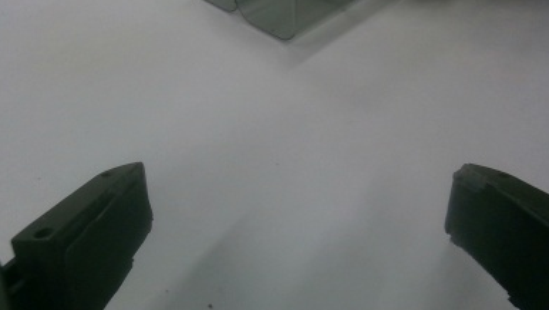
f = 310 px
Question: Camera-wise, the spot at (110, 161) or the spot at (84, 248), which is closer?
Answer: spot at (84, 248)

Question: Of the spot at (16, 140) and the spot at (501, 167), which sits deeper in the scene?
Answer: spot at (16, 140)

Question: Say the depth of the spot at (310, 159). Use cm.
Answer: 15.3

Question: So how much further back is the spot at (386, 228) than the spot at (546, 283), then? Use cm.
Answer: 6.4

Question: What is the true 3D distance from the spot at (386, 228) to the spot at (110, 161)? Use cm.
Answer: 13.8

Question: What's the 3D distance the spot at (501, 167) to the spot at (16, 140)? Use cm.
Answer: 25.3

